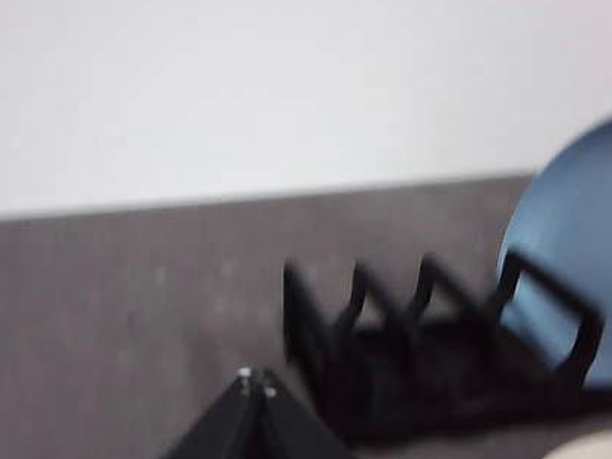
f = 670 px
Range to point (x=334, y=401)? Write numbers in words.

three hundred ninety-five millimetres

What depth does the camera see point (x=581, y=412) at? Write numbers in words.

four hundred forty-three millimetres

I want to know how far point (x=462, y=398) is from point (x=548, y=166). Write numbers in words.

two hundred six millimetres

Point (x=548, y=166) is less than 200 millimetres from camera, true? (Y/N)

N

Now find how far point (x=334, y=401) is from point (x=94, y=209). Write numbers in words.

four hundred eighty-four millimetres

